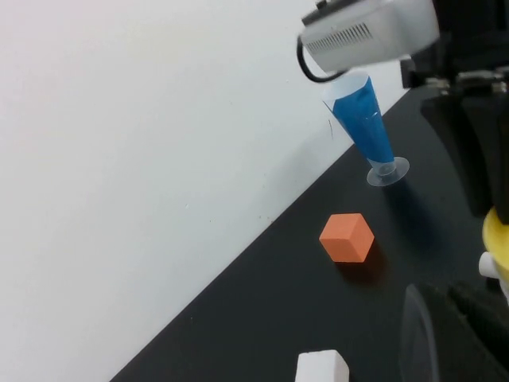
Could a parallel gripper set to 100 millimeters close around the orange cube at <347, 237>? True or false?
True
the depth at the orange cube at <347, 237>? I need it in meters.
0.499 meters
